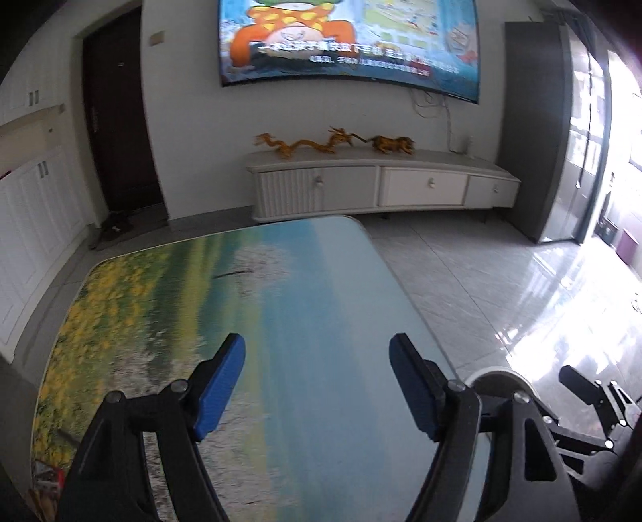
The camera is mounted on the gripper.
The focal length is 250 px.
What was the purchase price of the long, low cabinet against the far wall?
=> The photo cannot show its price.
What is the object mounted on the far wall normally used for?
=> Watching video programmes
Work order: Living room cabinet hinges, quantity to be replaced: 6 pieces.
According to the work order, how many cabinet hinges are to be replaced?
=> 6 pieces
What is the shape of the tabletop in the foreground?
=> The tabletop is roughly rectangular with rounded corners.
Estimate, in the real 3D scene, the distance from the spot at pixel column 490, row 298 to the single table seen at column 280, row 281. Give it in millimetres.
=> Approximately 1027 millimetres.
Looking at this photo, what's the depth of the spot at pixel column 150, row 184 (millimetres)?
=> Roughly 1672 millimetres.
